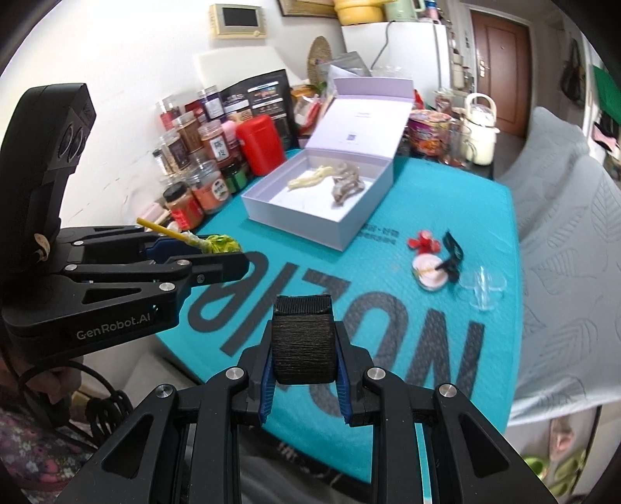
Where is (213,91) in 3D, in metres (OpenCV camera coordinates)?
(-0.240, -0.451, 0.469)

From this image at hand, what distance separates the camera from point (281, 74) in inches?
19.57

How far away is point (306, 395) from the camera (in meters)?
0.24

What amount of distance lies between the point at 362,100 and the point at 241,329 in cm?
59.8

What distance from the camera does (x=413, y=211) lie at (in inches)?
15.48

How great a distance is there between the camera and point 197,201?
0.52 meters

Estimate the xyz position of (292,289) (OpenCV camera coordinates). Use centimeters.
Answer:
(-1.8, 3.6, 34.1)

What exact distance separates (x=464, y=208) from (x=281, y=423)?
1.482 feet

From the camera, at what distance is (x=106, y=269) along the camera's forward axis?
0.258 ft

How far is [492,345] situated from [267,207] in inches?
16.05

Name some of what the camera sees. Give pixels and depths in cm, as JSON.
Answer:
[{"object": "black strap roll", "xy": [303, 342], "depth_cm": 8.6}]

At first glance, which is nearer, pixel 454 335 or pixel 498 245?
pixel 454 335

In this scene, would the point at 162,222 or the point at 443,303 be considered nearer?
the point at 443,303

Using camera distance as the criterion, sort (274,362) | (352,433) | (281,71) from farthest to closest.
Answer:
1. (281,71)
2. (352,433)
3. (274,362)

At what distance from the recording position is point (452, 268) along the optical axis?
0.27 m

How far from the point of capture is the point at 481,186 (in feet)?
1.27

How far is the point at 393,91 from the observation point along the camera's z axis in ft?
1.47

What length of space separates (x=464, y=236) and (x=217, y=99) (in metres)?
0.65
